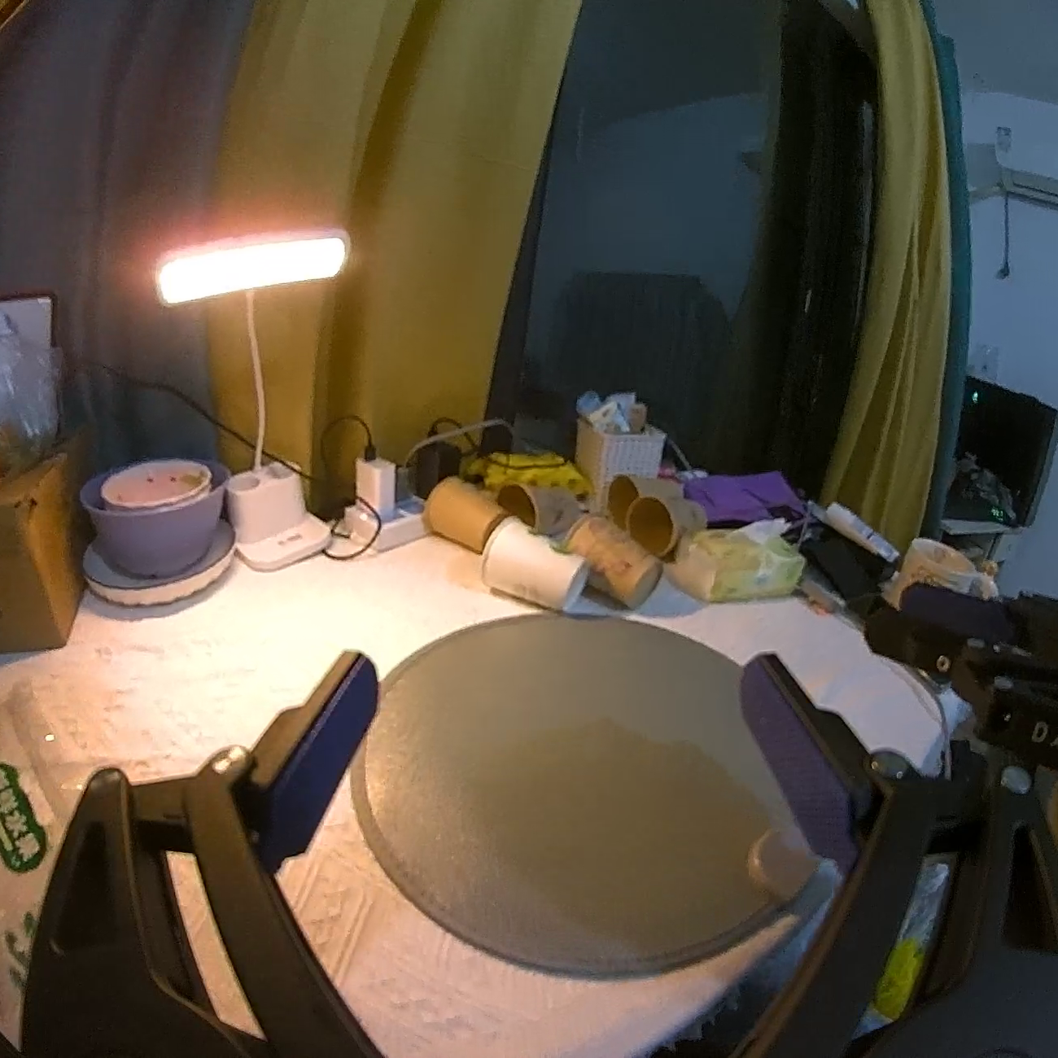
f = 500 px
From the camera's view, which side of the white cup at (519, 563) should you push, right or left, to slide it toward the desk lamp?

Right

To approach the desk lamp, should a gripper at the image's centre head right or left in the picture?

Left

